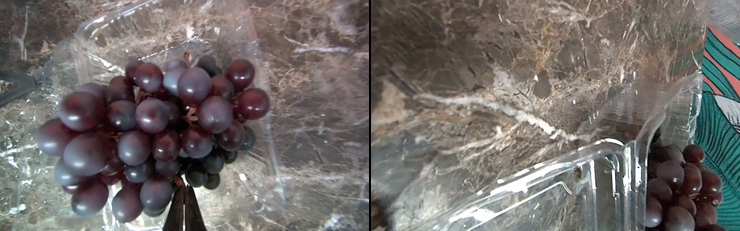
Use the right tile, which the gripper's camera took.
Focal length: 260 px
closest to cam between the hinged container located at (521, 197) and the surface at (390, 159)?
surface at (390, 159)
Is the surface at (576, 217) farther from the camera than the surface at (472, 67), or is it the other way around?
surface at (576, 217)
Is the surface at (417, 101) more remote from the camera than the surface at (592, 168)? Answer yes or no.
No
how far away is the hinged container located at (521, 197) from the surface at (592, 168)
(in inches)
3.4
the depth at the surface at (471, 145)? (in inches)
4.8
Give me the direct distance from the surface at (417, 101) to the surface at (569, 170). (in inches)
5.0
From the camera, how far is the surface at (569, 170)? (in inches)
7.8
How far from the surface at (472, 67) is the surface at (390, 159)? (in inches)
1.9
